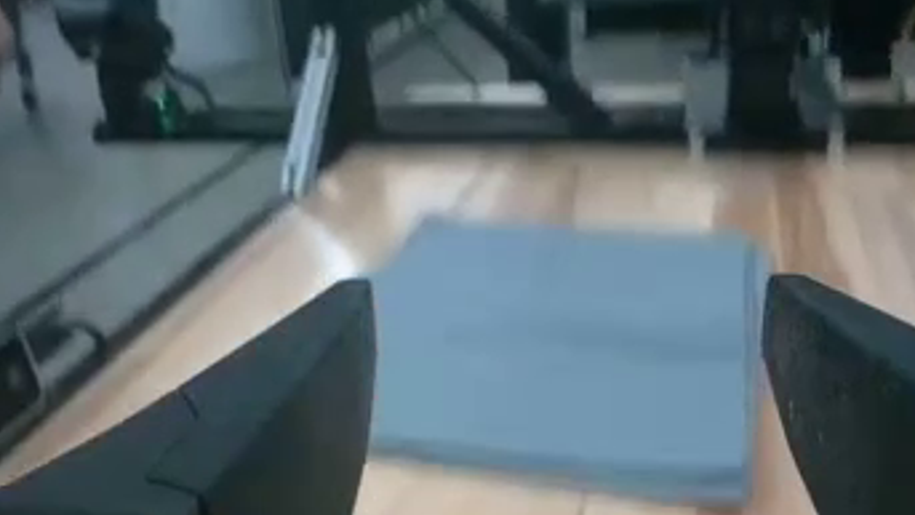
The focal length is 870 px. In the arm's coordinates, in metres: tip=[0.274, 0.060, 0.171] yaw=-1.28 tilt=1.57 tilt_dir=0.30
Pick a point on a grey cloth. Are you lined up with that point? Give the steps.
Grey cloth: pixel (566, 337)
Spot straight below the gripper: below the image
Error right in the image ≈ 0.022 m
Error up in the image ≈ 0.301 m
Image right, in the arm's axes = (cos(yaw), sin(yaw)) = (cos(-1.28), sin(-1.28)) = (0.287, -0.958)
Image up, in the arm's axes = (-sin(yaw), cos(yaw)) = (0.958, 0.287)
Move = error right * image right + error up * image up = 0.022 * (0.287, -0.958) + 0.301 * (0.958, 0.287) = (0.295, 0.065) m
Target = tip + move = (0.274, 0.060) + (0.295, 0.065) = (0.569, 0.125) m
Length of the move = sqrt(0.295^2 + 0.065^2) = 0.302 m
Lined up (within 0.02 m)? 0.302 >= 0.02, so no
